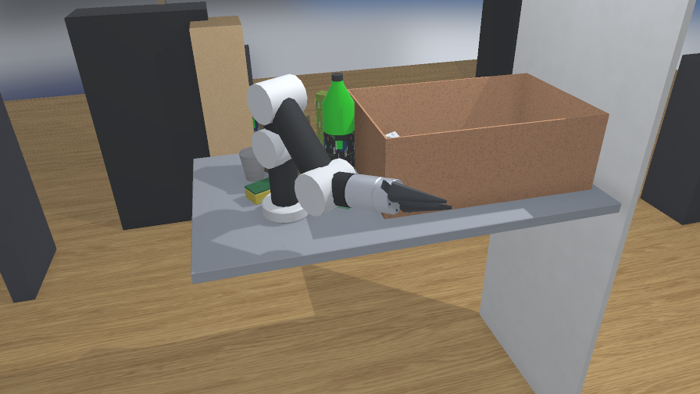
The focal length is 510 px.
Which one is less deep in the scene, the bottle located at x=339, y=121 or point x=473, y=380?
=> the bottle located at x=339, y=121
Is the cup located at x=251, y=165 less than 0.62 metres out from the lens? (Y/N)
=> N
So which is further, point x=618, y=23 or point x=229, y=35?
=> point x=229, y=35
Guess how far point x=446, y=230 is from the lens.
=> 1.25 metres
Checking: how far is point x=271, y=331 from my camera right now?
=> 2.28 metres
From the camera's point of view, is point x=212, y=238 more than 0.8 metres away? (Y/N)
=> Y
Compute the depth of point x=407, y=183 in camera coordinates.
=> 1.27 metres
